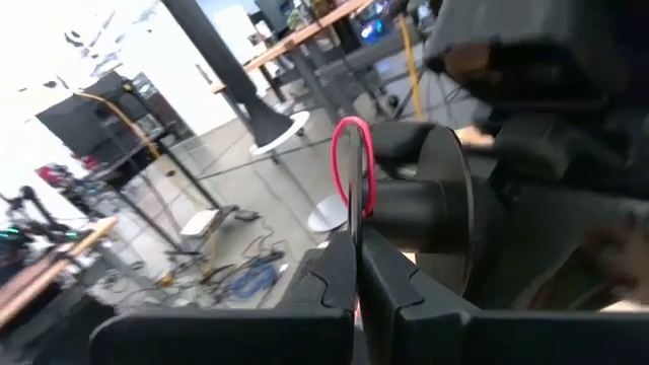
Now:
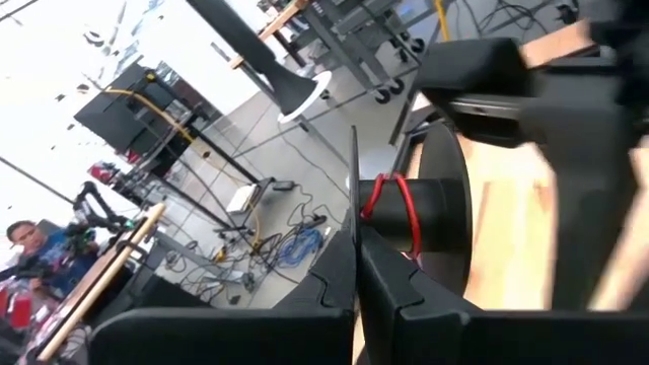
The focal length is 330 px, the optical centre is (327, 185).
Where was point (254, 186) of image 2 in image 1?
[215, 211]
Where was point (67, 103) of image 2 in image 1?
[30, 100]
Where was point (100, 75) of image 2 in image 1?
[73, 75]
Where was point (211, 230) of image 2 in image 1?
[161, 252]
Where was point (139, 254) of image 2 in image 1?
[75, 269]
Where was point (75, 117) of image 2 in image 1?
[37, 116]
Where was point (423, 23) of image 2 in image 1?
[399, 84]
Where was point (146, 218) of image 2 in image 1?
[92, 230]
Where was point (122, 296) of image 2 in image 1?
[42, 315]
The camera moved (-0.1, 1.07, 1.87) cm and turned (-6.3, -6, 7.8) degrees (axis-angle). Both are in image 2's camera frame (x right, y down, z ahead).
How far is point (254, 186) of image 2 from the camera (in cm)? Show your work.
Match in image 1: (215, 211)
Lens distortion: small
Corrected for the turn = (215, 211) rotated by (6.3, 6, -7.8) degrees = (255, 187)
Disparity in x = 255 − 254 = 1 px, too small to triangulate
Depth ≈ 283.5 cm
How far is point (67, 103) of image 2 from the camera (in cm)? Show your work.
Match in image 1: (30, 100)
Lens distortion: small
Corrected for the turn = (30, 100) rotated by (6.3, 6, -7.8) degrees = (70, 106)
Disparity in x = 70 − 67 = 3 px, too small to triangulate
Depth ≈ 398.2 cm
